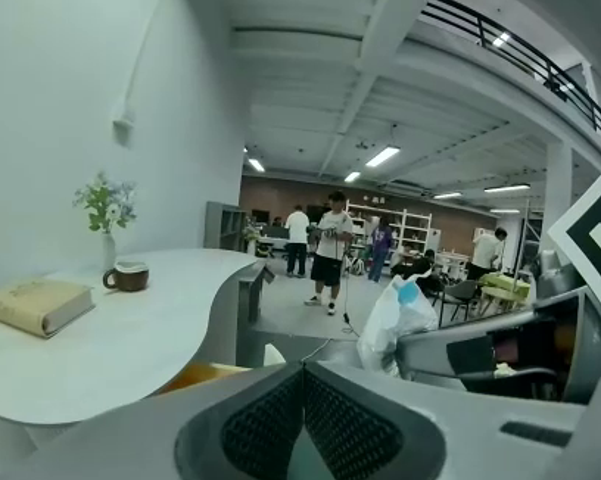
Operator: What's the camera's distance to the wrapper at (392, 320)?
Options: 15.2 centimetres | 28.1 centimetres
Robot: 15.2 centimetres
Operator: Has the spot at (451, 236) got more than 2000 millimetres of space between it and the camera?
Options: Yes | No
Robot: Yes
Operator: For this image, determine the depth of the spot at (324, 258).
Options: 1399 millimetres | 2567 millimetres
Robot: 2567 millimetres
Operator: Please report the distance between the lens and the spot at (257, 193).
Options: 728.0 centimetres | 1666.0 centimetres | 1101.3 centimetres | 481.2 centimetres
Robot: 481.2 centimetres
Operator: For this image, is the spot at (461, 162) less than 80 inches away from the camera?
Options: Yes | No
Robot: No
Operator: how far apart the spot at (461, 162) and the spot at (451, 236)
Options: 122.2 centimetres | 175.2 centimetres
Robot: 175.2 centimetres
